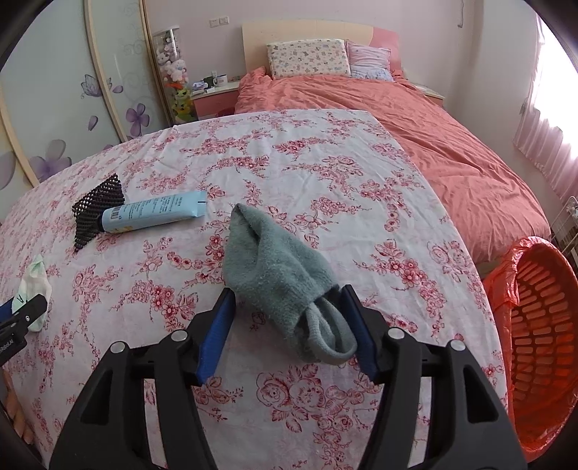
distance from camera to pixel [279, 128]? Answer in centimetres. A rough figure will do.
26 centimetres.
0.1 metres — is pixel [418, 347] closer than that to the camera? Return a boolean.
True
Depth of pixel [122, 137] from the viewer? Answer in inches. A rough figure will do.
45 inches.
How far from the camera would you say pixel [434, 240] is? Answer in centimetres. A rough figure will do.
15 centimetres.
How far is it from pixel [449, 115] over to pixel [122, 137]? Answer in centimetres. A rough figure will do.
230 centimetres.
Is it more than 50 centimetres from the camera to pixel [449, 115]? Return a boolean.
True
